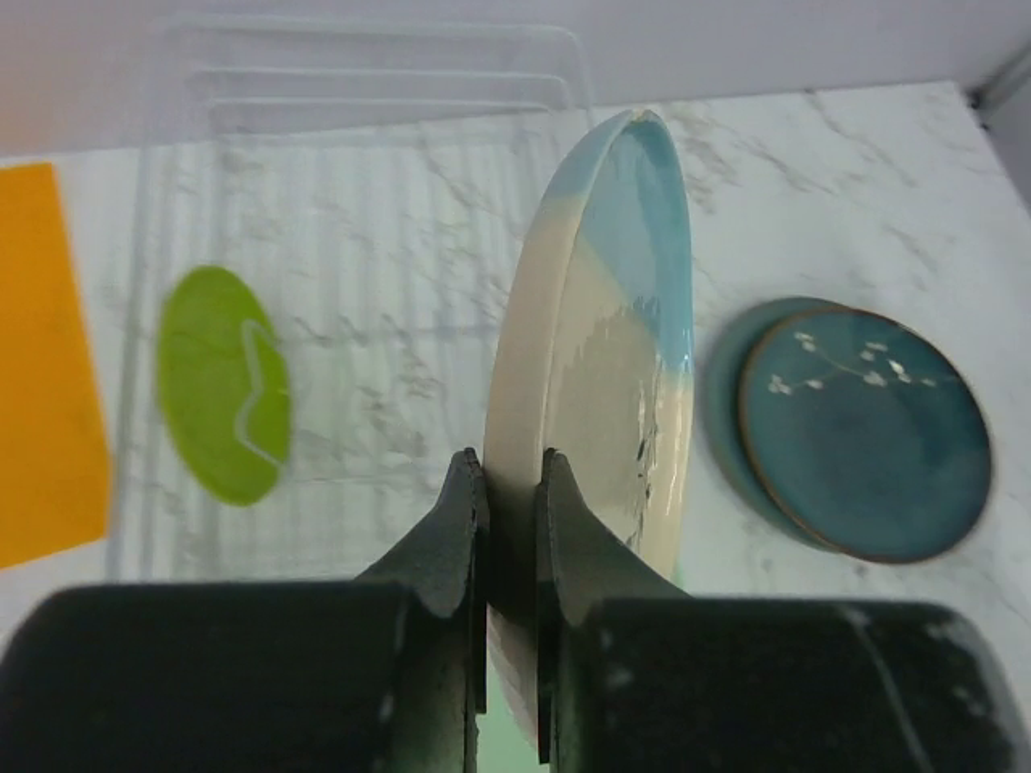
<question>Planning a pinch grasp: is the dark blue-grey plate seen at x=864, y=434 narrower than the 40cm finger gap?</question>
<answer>Yep</answer>
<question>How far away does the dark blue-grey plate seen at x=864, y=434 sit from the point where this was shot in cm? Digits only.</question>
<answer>52.1</answer>
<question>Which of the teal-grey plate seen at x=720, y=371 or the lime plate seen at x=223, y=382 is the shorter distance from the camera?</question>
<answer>lime plate</answer>
